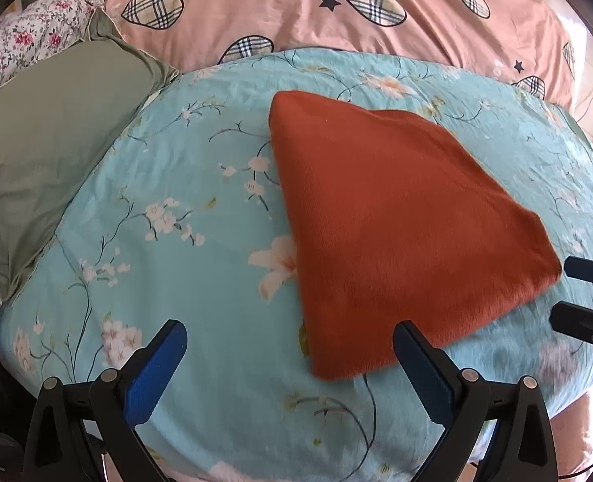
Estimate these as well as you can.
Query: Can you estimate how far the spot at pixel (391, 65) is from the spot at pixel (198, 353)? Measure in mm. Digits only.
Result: 617
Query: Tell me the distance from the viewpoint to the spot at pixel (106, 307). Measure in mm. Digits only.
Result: 175
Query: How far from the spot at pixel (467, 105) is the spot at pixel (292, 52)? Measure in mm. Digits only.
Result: 386
